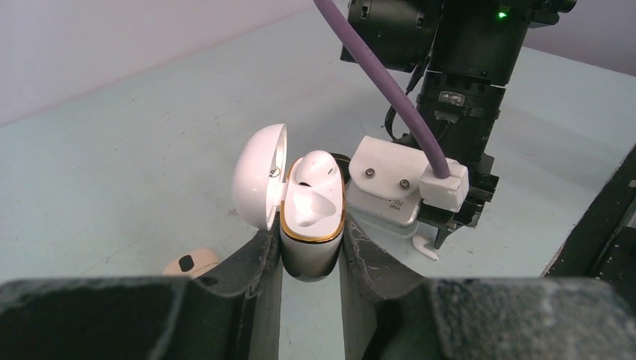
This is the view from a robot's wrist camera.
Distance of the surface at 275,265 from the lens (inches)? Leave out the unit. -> 3.9
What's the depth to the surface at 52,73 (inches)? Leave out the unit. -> 21.3
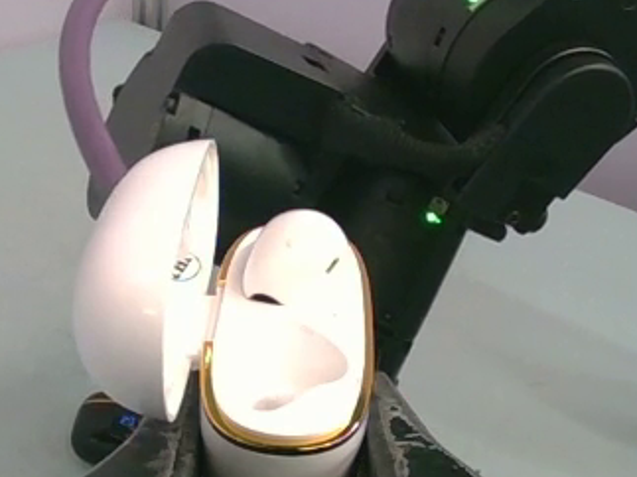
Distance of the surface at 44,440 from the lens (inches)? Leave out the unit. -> 16.9
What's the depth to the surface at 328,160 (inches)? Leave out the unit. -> 9.8
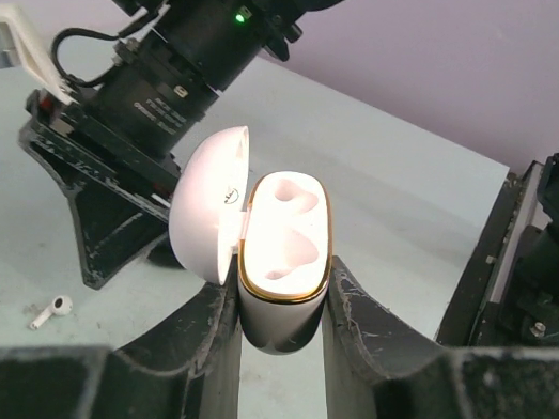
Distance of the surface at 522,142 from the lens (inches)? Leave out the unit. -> 28.3
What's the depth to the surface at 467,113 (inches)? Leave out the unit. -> 29.2
